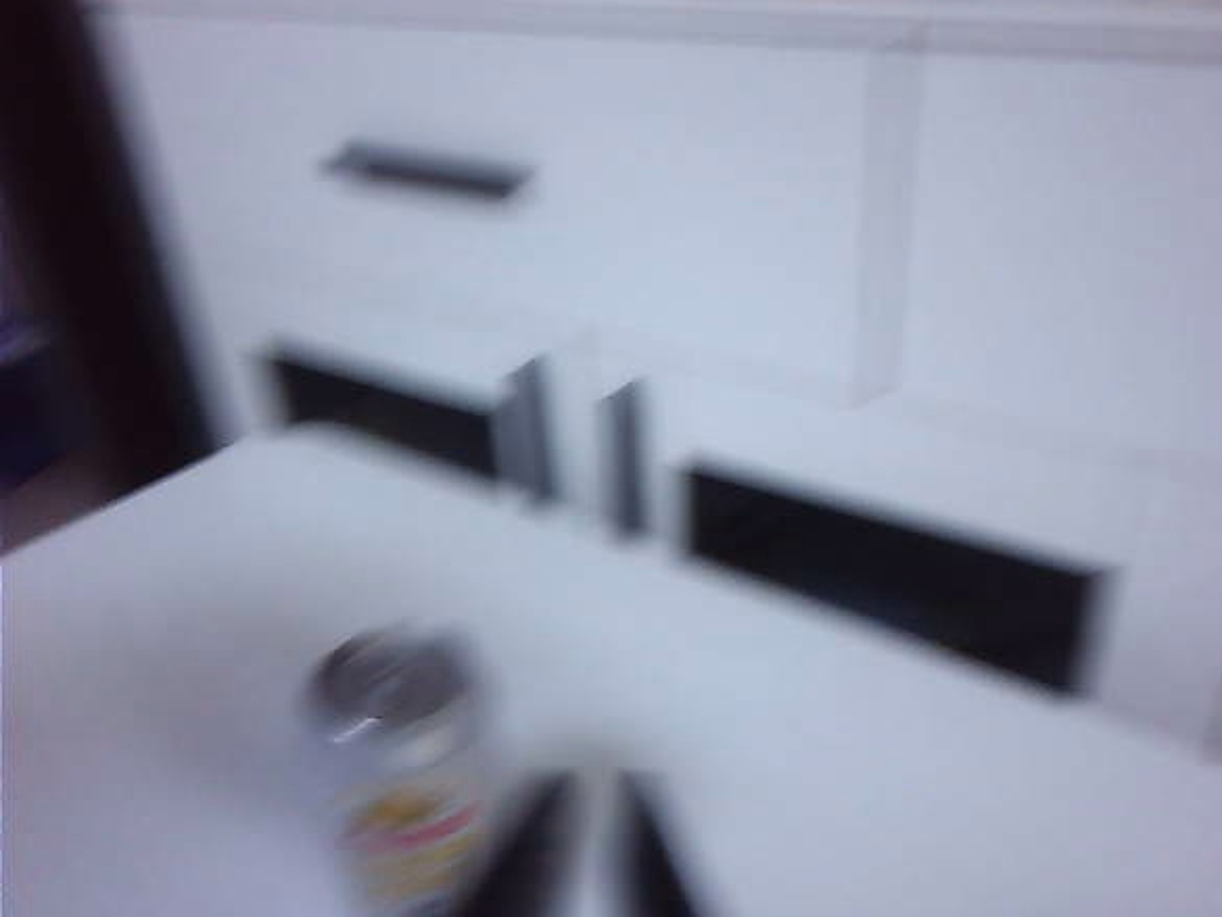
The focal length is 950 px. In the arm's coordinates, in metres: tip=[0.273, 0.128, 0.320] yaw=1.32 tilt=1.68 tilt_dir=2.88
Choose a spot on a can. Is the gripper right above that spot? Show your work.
Can: pixel (402, 761)
Spot straight below the gripper: below the picture
Offset right in the picture ≈ -0.090 m
Offset up in the picture ≈ 0.161 m
Picture right, in the arm's axes = (cos(yaw), sin(yaw)) = (cos(1.32), sin(1.32)) = (0.248, 0.969)
Picture up, in the arm's axes = (-sin(yaw), cos(yaw)) = (-0.969, 0.248)
Move = offset right × picture right + offset up × picture up = -0.090 × (0.248, 0.969) + 0.161 × (-0.969, 0.248) = (-0.178, -0.047) m
Goal = tip + move = (0.273, 0.128) + (-0.178, -0.047) = (0.095, 0.081) m
Length of the move = √((-0.178)² + (-0.047)²) = 0.184 m
Lined up (within 0.02 m)? 0.184 ≥ 0.02, so no
